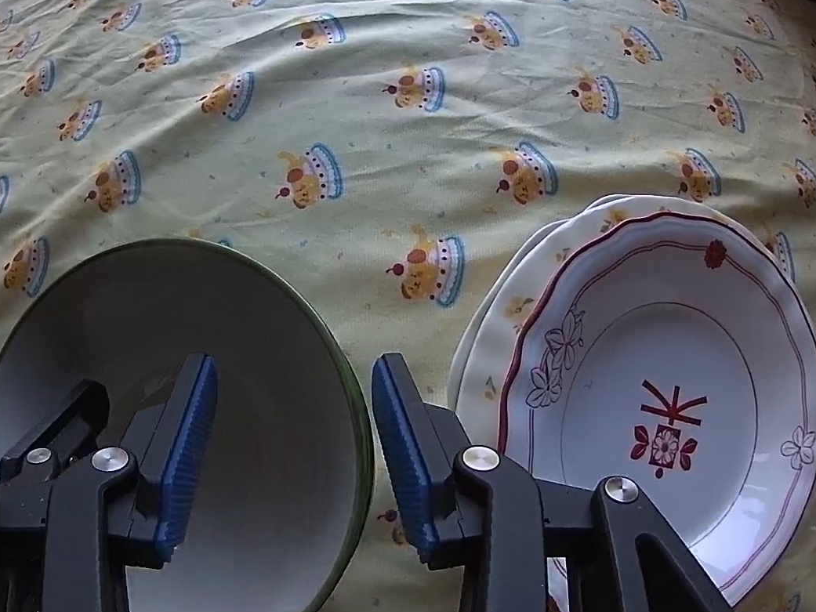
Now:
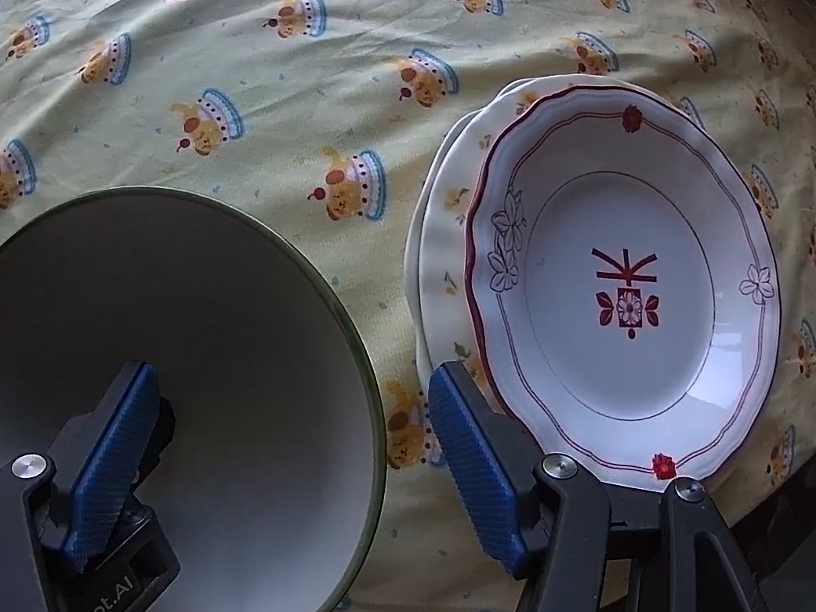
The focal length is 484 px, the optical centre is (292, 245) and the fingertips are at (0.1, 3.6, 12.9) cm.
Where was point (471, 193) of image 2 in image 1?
[533, 304]
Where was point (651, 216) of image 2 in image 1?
[712, 357]
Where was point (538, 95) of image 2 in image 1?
[627, 215]
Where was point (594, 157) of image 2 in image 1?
[669, 287]
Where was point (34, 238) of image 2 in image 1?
[118, 262]
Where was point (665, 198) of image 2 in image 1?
[731, 340]
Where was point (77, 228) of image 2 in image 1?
[157, 263]
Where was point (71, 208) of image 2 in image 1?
[155, 245]
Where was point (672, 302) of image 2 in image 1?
[708, 449]
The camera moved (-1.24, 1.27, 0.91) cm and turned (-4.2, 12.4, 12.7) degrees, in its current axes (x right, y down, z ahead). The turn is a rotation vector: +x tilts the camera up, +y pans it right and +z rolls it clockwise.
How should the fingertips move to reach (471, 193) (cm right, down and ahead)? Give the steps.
Match in image 1: (533, 304)
Lens distortion: too large to triangulate
Depth ≈ 17.5 cm
Right of the camera ≈ 6.8 cm
Down from the camera ≈ -2.0 cm
Offset = (right, down, depth) − fingertips = (6.8, -2.0, 17.5) − (0.1, 3.6, 12.9) = (6.7, -5.6, 4.6) cm
Is that point where the fingertips would close? no
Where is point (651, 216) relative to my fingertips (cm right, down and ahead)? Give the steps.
Match in image 1: (712, 357)
Lens distortion: too large to triangulate
Depth ≈ 18.4 cm
Right of the camera ≈ 17.2 cm
Down from the camera ≈ -1.4 cm
Offset = (right, down, depth) − fingertips = (17.2, -1.4, 18.4) − (0.1, 3.6, 12.9) = (17.1, -5.0, 5.5) cm
Is that point where the fingertips would close? no
